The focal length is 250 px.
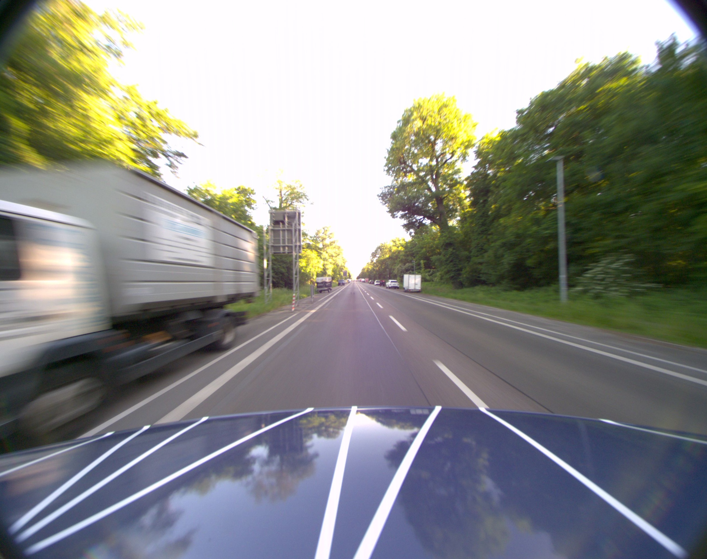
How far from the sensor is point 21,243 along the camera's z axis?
269 cm

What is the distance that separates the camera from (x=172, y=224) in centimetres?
426

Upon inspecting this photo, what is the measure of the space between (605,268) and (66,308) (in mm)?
19690

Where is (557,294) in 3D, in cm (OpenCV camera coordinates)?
(1346, 78, 1652)

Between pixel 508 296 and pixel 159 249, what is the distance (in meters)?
22.0

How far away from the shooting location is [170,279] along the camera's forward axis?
4148 mm

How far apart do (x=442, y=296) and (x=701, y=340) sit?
17.7 metres

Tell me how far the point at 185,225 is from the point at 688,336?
12.2m

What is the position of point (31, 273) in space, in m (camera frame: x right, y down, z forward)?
(-3.12, -0.09, 2.39)

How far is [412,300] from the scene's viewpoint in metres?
19.8

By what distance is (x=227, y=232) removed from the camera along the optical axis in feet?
20.2

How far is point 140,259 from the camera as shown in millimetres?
3565

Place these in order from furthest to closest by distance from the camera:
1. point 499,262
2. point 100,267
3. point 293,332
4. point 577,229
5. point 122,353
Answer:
point 499,262 → point 577,229 → point 293,332 → point 122,353 → point 100,267

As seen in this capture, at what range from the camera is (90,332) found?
2.87m

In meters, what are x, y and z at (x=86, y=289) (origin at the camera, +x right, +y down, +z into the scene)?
(-3.37, 0.09, 3.13)

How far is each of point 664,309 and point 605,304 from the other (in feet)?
8.83

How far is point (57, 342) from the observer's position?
2518 mm

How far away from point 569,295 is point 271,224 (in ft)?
62.6

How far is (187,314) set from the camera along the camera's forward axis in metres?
5.30

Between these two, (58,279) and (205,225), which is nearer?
(58,279)

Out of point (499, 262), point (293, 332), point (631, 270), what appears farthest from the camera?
point (499, 262)

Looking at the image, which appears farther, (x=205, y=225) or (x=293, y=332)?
(x=293, y=332)

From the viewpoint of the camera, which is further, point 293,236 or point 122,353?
point 293,236
